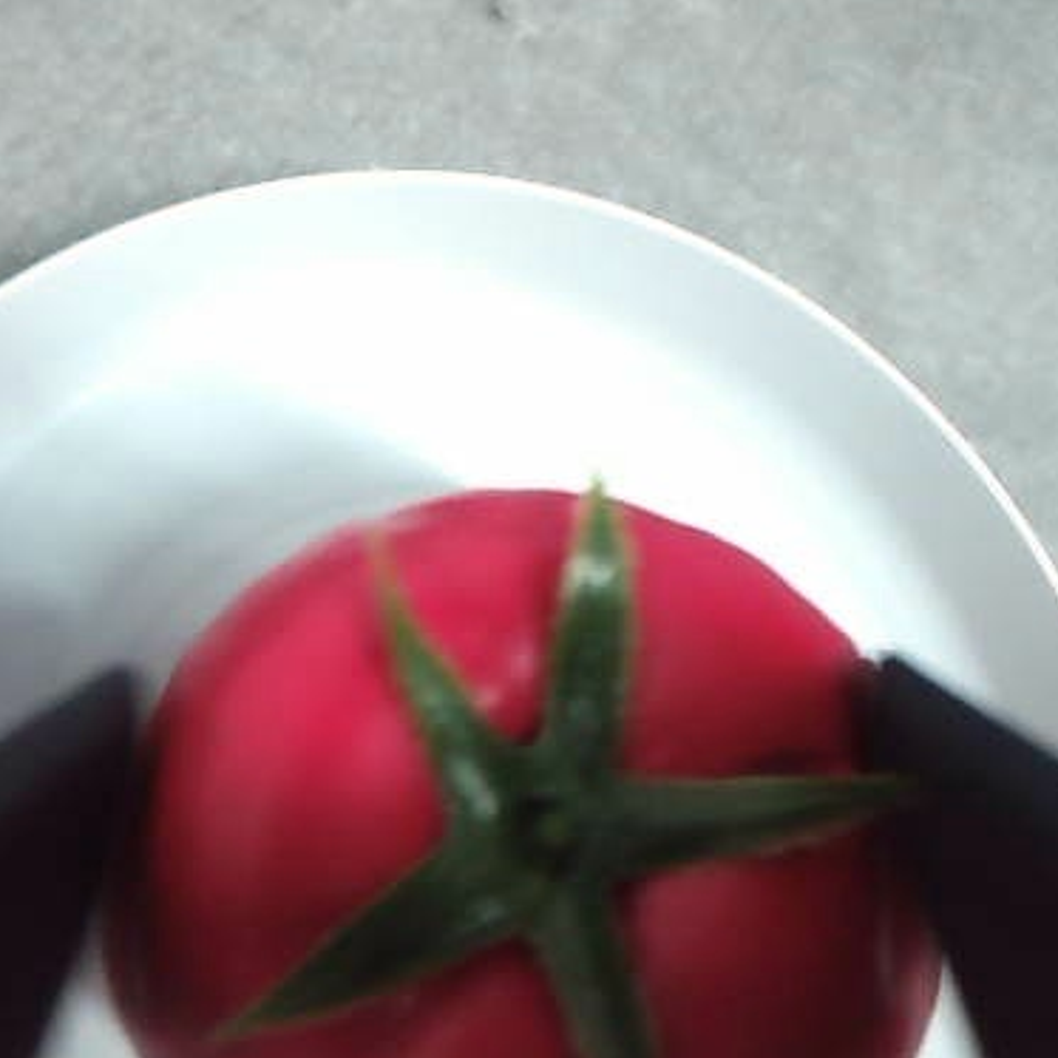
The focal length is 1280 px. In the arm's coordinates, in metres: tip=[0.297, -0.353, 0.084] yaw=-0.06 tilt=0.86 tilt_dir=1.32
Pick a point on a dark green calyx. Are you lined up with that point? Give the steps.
Dark green calyx: at (551, 809)
Spot straight below the gripper: (520, 694)
Gap right in the image ≈ 0.000 m
Gap up in the image ≈ -0.013 m
Image right, in the arm's axes = (cos(yaw), sin(yaw)) = (cos(-0.06), sin(-0.06)) = (0.998, -0.060)
Image up, in the arm's axes = (-sin(yaw), cos(yaw)) = (0.060, 0.998)
Move = gap right × image right + gap up × image up = 0.000 × (0.998, -0.060) + (-0.013) × (0.060, 0.998) = (-0.001, -0.013) m
Target = tip + move = (0.297, -0.353) + (-0.001, -0.013) = (0.296, -0.366) m
Distance to move = √((-0.001)² + (-0.013)²) = 0.013 m
Lined up (within 0.02 m)? 0.013 < 0.02, so yes
